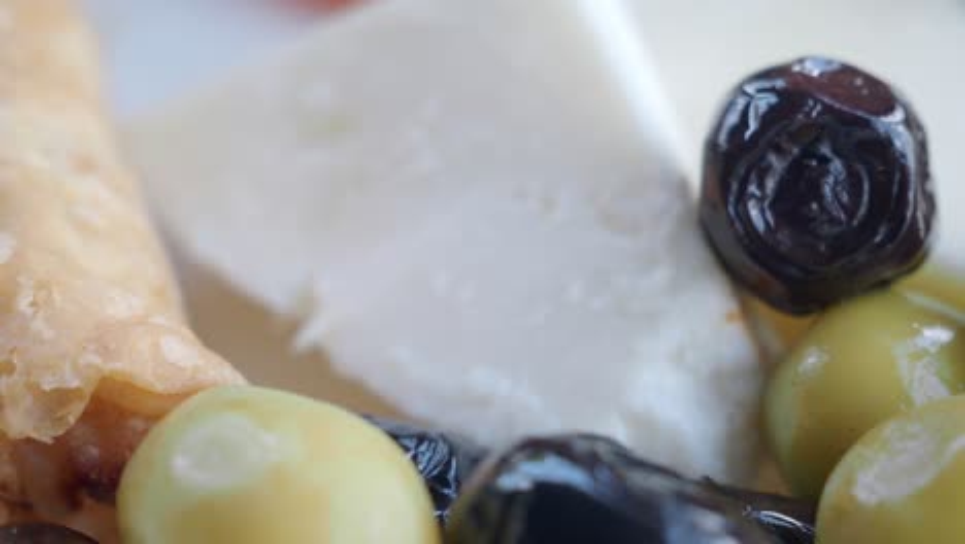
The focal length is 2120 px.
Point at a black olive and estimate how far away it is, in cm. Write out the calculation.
Pixel: (817, 184)
Edge pixels: (815, 310), (817, 58)
Apparent span = √((817 − 815)² + (310 − 58)²) = 252 px
True span ≈ 1.8 cm
Distance = focal length × true span ÷ apparent span = 2120 × 1.8 ÷ 252 = 15.1 cm
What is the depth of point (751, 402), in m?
0.16
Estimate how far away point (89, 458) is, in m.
0.14
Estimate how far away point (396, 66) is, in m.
0.19
